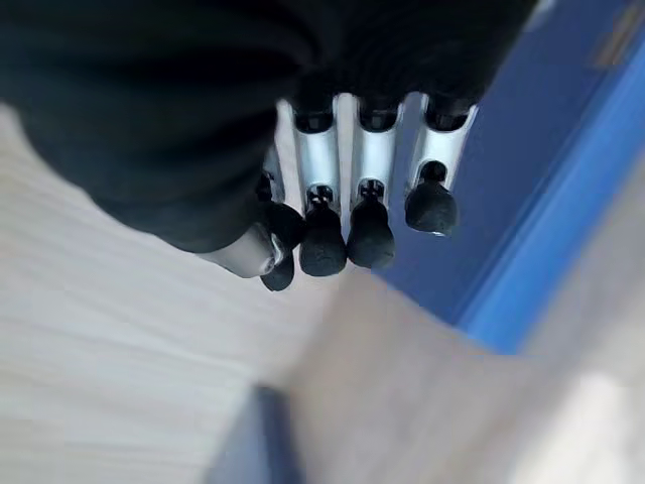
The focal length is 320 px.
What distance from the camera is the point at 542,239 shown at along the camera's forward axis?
0.20 m

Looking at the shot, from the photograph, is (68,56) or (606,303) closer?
(68,56)

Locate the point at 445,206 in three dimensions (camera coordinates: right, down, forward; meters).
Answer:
(0.048, -0.018, 0.112)

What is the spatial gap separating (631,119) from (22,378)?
516mm

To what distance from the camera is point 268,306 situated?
37.4cm

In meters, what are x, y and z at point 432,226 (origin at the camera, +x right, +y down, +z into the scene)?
(0.044, -0.011, 0.114)

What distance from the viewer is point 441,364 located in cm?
25.5

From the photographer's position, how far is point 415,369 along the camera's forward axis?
27.5 centimetres

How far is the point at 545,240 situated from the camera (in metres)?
0.20

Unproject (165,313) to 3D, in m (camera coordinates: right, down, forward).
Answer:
(-0.150, 0.059, 0.336)

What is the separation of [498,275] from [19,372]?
1.354 feet

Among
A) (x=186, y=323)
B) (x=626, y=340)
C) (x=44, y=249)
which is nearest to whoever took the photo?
(x=626, y=340)

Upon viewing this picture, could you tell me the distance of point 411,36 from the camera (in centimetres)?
6.5

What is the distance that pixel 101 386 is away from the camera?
1.099 feet

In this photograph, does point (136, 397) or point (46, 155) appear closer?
point (46, 155)

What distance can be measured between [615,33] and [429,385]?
26.2 cm

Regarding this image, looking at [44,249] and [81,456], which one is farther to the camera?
[81,456]

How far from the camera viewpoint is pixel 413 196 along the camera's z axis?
0.12 m

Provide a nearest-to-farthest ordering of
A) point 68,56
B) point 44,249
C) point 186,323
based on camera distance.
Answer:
point 68,56, point 44,249, point 186,323

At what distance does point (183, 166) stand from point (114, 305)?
12.47 inches

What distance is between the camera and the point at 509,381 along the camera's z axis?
0.21 meters

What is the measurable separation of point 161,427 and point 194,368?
85mm

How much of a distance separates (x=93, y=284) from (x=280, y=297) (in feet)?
0.61
